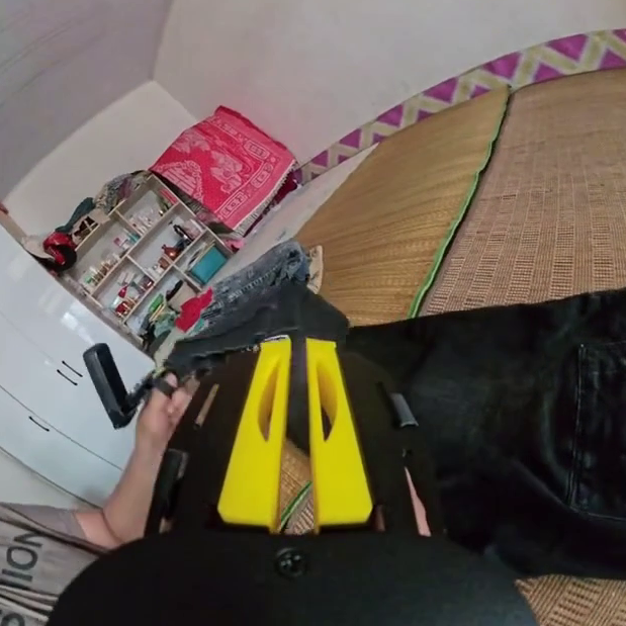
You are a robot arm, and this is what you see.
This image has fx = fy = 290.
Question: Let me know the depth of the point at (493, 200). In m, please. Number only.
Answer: 0.54

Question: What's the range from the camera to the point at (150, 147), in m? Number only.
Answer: 2.38

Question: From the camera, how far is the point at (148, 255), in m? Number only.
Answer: 2.36

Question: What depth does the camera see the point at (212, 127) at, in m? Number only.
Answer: 2.22

